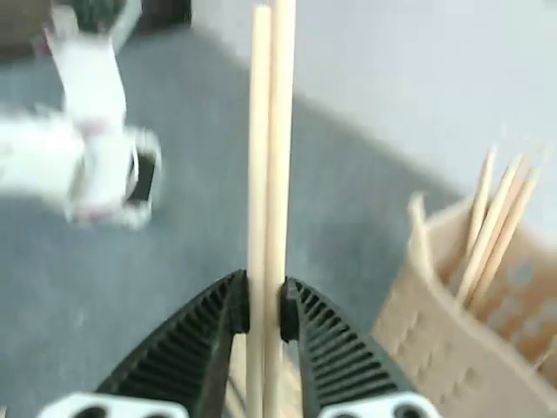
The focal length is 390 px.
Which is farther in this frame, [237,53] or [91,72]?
[237,53]

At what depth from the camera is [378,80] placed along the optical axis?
473 millimetres

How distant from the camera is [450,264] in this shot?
229mm

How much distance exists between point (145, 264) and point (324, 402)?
0.975 feet

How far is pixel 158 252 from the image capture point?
1.163 ft

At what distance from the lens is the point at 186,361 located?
0.09 meters

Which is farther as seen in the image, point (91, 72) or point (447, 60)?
point (447, 60)

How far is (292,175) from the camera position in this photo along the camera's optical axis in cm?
45.5

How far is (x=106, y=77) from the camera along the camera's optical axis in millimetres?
208

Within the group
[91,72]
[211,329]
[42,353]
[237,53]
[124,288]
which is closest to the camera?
[211,329]

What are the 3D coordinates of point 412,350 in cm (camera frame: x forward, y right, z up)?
(20.3, 6.4, -7.3)

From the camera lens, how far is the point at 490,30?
1.208ft

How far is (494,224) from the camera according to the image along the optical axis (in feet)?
0.67

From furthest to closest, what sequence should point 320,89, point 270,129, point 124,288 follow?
point 320,89 > point 124,288 > point 270,129

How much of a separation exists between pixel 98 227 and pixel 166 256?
0.240ft

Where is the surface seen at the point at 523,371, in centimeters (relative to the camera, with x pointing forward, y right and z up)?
(14.6, 8.7, -6.0)

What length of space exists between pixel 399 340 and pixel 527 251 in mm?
80

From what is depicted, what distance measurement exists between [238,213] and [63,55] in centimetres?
22.7

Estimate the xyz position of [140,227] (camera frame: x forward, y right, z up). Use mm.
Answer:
(373, -140, -17)

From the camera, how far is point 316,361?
9.0 centimetres

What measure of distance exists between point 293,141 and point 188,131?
13.2 cm

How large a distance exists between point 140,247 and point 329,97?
0.32 meters

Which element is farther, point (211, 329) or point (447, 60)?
point (447, 60)
